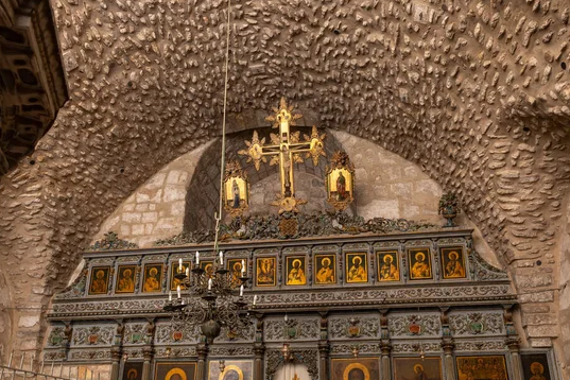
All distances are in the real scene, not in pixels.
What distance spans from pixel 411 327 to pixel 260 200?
455 centimetres

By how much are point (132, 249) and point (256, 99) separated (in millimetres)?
3419

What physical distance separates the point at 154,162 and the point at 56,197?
1.91m

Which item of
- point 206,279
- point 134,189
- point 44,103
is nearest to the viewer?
point 44,103

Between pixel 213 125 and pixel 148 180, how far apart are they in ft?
5.34

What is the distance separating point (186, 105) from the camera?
9281 millimetres

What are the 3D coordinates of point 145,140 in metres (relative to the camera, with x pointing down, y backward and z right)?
(-0.87, -9.40, -2.46)

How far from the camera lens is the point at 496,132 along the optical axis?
22.6 ft

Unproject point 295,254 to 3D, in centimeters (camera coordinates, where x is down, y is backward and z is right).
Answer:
(102, -846, 17)

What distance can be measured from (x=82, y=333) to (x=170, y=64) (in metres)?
4.56

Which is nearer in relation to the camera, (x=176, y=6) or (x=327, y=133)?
(x=176, y=6)

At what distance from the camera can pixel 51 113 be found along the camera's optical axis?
239cm

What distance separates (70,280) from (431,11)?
717cm

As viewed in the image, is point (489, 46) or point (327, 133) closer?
point (489, 46)

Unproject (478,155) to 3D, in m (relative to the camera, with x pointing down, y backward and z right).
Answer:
(-0.47, -7.39, 2.65)

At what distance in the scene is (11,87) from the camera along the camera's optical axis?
2.19 metres

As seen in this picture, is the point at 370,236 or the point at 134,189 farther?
the point at 134,189

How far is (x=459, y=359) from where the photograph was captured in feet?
24.3

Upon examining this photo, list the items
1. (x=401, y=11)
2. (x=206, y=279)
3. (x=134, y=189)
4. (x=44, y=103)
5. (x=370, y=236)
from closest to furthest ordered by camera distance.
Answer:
(x=44, y=103), (x=206, y=279), (x=401, y=11), (x=370, y=236), (x=134, y=189)

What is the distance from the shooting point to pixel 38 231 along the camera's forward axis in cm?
858

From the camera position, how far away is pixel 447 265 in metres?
7.96

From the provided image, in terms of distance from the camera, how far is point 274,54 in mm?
8729

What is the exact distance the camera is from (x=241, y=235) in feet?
28.5
